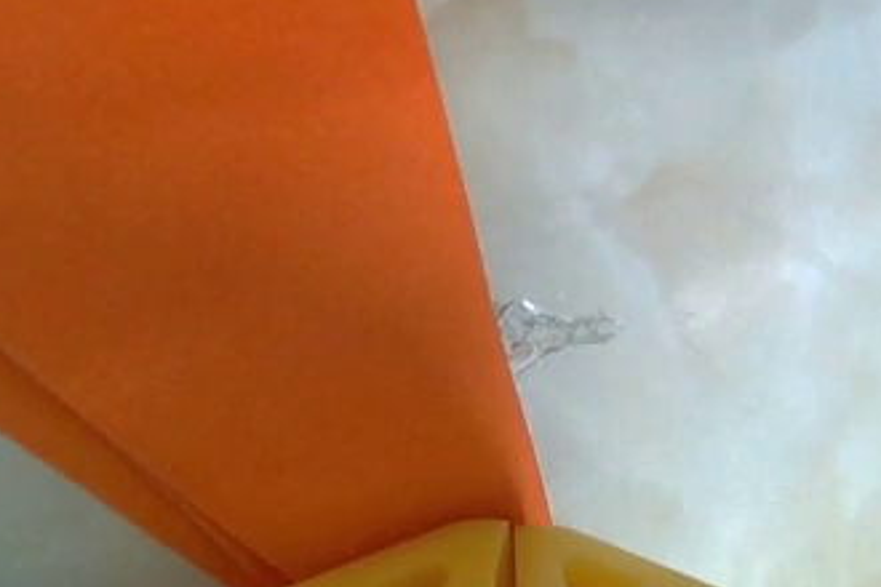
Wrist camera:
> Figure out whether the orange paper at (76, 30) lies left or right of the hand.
left
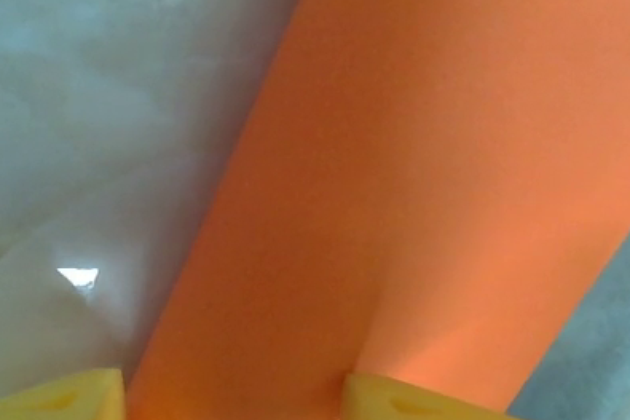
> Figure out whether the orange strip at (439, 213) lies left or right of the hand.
right
